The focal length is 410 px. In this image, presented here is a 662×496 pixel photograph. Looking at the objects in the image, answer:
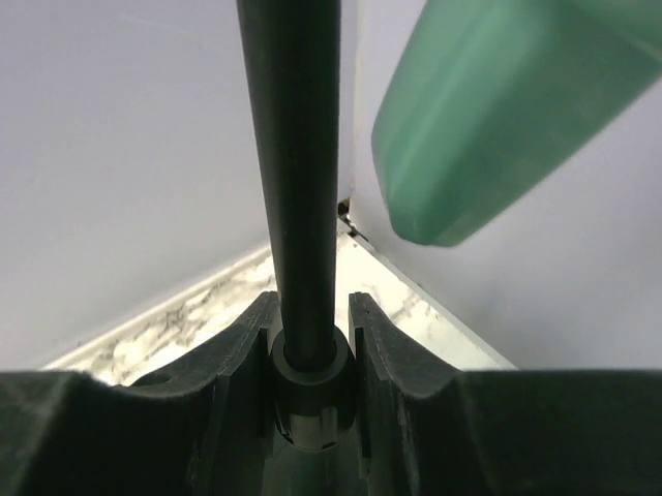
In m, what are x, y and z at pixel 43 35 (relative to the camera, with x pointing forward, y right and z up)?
(0.165, -0.119, 0.088)

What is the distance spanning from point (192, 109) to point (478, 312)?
23.6 cm

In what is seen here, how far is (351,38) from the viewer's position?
0.27 metres

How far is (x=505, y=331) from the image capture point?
285mm

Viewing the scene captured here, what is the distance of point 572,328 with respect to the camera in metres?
0.25

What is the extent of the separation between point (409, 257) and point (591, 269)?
0.459 feet

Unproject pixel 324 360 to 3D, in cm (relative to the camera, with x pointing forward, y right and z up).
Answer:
(9.4, -0.2, -2.5)

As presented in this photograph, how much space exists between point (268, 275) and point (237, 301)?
0.102ft

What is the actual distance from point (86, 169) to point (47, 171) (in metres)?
0.02

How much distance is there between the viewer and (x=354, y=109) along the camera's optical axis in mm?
315

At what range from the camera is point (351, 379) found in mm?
100

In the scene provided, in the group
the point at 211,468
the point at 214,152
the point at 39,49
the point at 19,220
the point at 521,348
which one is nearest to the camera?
the point at 211,468

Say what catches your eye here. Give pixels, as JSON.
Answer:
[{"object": "stand pole", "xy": [294, 155]}, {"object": "green microphone", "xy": [498, 113]}]

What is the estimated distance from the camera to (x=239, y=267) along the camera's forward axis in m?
0.31

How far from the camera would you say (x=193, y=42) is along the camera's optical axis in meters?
0.21

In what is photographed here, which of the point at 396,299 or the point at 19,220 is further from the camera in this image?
the point at 396,299

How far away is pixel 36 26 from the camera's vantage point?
163 mm

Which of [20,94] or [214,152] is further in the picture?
[214,152]
